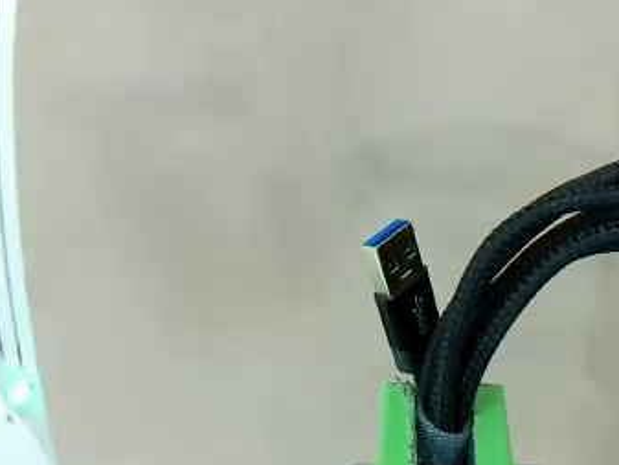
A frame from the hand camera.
The extra depth of the surface at (434, 206) over the surface at (583, 221) is 12.1cm.
The estimated depth of the surface at (480, 105) from the camera is 22.4cm.
Between the surface at (168, 171) and the surface at (480, 105), the distance is 13.8cm.
The surface at (419, 217) sits 24.4cm from the camera.
The depth of the surface at (285, 46) is 25.0cm.
The straight-line distance between the surface at (434, 206) and the surface at (285, 46) is 8.4cm.
Along the camera's viewing axis, the surface at (276, 76) is 25.5cm out.
